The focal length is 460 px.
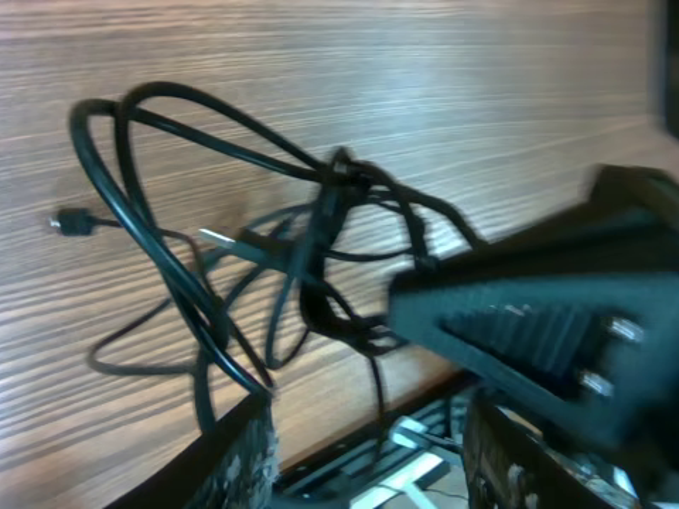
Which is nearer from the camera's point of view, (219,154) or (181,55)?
(181,55)

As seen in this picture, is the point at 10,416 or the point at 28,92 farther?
the point at 10,416

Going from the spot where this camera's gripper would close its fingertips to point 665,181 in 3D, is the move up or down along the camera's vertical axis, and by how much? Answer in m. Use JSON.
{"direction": "up", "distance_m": 0.058}

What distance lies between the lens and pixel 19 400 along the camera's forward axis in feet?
0.930

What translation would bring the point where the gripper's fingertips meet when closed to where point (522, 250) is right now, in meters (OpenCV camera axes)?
(0.046, -0.035, 0.034)

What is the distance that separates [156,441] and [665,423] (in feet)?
1.050

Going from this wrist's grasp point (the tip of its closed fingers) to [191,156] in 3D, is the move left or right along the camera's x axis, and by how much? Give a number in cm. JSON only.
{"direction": "left", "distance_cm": 9.7}

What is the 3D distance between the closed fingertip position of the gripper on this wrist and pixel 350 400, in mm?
339

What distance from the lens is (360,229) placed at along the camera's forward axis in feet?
1.212

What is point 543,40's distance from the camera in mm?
409

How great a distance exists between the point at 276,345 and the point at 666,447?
11.04 inches

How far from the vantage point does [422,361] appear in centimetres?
45.3

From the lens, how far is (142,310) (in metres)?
0.303

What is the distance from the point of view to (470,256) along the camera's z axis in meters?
0.134

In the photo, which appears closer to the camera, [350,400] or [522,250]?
[522,250]

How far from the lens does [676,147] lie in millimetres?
586

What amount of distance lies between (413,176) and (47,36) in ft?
0.835

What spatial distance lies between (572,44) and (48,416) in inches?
20.64

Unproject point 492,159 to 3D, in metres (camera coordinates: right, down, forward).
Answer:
(0.144, -0.089, 0.420)

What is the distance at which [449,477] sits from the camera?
0.472m

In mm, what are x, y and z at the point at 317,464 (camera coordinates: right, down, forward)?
(-19, 186, 408)

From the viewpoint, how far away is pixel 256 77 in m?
0.295

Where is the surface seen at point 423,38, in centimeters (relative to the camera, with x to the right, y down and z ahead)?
(6.5, -16.5, 34.6)

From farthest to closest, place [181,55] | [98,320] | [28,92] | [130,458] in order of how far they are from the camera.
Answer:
[130,458], [98,320], [181,55], [28,92]

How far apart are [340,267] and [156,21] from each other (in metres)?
0.205

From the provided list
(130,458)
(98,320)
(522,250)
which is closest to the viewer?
(522,250)

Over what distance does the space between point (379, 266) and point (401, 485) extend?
22.6cm
